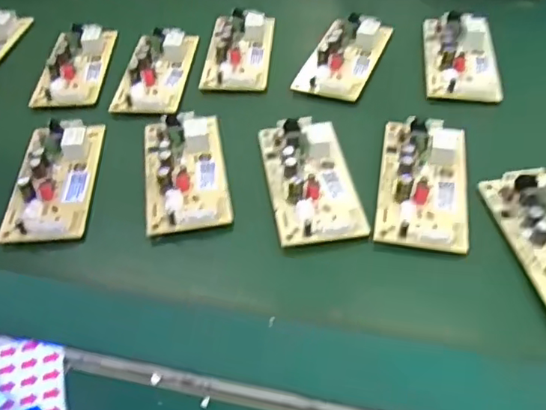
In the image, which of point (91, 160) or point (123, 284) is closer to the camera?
point (123, 284)

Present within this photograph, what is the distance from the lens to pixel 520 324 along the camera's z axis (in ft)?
1.028

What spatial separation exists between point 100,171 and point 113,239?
2.55 inches

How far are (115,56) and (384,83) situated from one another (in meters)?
0.244

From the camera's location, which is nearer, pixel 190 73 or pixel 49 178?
pixel 49 178

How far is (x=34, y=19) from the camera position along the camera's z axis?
0.569 meters

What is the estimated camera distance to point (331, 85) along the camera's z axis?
0.458m

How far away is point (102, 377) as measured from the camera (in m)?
0.299

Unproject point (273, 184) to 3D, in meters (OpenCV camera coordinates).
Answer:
(0.000, -0.014, 0.388)

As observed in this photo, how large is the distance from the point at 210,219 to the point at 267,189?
4.5 centimetres

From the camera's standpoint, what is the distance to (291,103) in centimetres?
45.8

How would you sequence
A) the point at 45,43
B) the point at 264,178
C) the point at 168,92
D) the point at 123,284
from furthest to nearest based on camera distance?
the point at 45,43
the point at 168,92
the point at 264,178
the point at 123,284

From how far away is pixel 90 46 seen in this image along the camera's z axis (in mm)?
517

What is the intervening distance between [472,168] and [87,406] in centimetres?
28.2

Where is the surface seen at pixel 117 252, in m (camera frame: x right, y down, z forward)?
(-0.101, 0.031, 0.366)

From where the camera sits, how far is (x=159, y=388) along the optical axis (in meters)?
0.293

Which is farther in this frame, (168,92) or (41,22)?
(41,22)

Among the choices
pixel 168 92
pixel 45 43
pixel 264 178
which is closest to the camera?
pixel 264 178

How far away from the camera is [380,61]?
485mm

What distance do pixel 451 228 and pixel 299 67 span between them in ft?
0.682

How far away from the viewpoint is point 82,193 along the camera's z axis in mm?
396

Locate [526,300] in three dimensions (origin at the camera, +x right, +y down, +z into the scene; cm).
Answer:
(14.1, 5.3, 31.9)

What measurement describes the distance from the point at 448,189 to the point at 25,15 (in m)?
0.453
